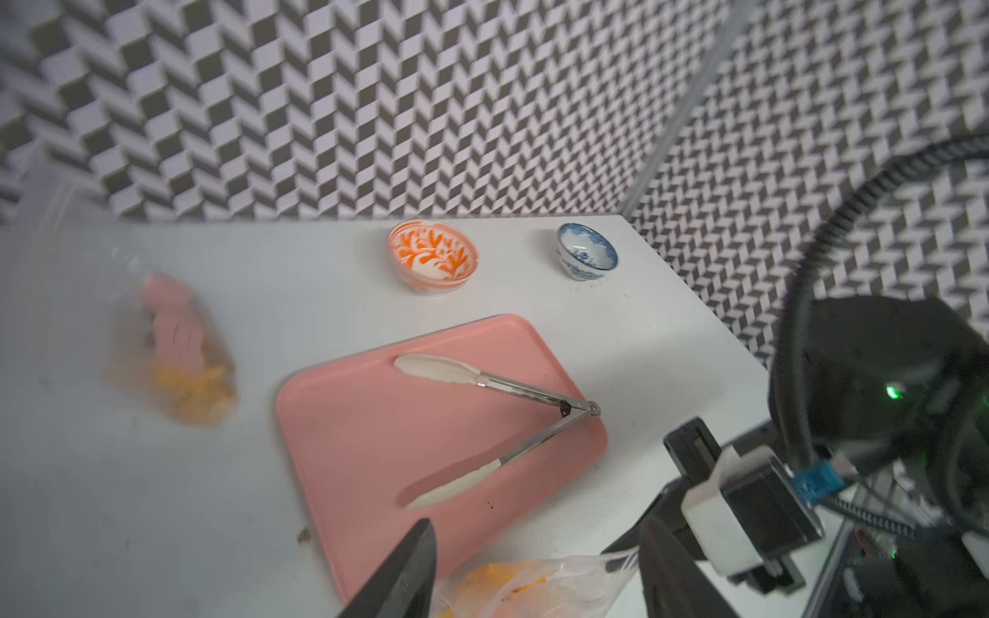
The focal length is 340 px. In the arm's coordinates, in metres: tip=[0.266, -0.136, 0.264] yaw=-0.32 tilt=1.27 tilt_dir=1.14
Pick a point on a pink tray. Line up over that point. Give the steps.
Pink tray: at (376, 428)
Where the gripper would land: below the image
Error right in the image ~ -0.068 m
Error up in the image ~ 0.149 m
Image right, in the arm's axes = (cos(yaw), sin(yaw)) = (cos(-0.32), sin(-0.32)) = (0.949, -0.315)
Image up, in the arm's axes = (-sin(yaw), cos(yaw)) = (0.315, 0.949)
Move = error right * image right + error up * image up = -0.068 * (0.949, -0.315) + 0.149 * (0.315, 0.949) = (-0.018, 0.163) m
Target = tip + move = (0.266, -0.136) + (-0.018, 0.163) = (0.248, 0.027) m
Length of the move = sqrt((-0.018)**2 + 0.163**2) = 0.164 m
Already lined up (within 0.02 m)? 0.164 >= 0.02, so no
